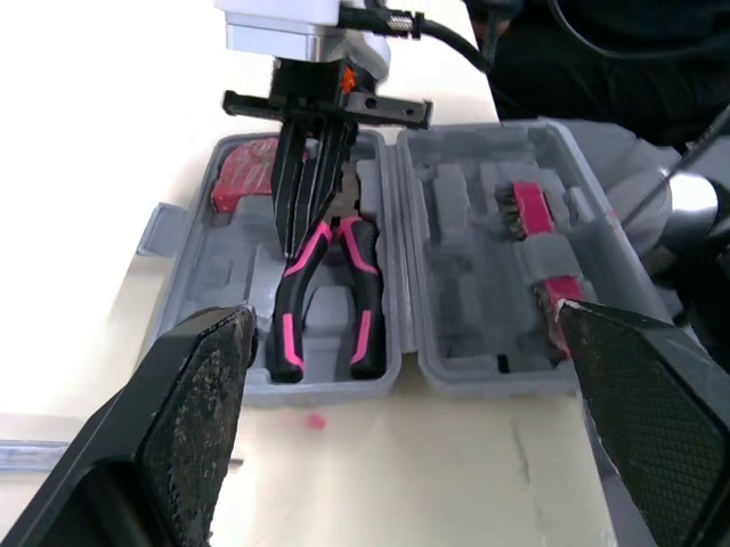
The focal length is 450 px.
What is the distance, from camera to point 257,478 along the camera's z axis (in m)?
0.193

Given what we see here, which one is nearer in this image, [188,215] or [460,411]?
[460,411]

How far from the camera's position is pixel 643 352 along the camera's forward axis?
71mm

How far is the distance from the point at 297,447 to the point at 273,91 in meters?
0.168

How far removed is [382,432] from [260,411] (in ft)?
0.191

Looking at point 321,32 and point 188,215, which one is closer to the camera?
point 321,32

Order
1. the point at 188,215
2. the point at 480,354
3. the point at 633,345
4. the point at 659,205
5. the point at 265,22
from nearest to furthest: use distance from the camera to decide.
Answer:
the point at 633,345 → the point at 265,22 → the point at 480,354 → the point at 188,215 → the point at 659,205

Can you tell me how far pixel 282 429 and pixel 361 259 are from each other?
0.305 ft

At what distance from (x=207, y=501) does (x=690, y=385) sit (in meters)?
0.074

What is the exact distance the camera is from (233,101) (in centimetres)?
23.9

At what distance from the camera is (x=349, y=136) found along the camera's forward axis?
24.3cm

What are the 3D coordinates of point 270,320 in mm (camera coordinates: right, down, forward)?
(-49, 26, 230)

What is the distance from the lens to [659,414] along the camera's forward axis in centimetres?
6.7

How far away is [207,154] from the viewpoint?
34.5cm

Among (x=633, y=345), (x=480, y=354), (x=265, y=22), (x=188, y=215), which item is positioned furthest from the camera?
(x=188, y=215)

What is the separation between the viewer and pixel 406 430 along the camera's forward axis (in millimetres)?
203

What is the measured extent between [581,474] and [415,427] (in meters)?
0.071

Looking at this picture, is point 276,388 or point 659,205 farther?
point 659,205

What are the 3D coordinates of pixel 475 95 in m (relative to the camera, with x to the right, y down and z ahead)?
(0.091, -0.145, 0.375)

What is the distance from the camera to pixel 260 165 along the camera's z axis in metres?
0.296

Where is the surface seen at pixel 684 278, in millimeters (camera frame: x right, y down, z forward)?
(266, 8, 373)

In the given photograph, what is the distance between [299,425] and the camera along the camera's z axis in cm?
20.7

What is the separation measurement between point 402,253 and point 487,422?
0.311 ft
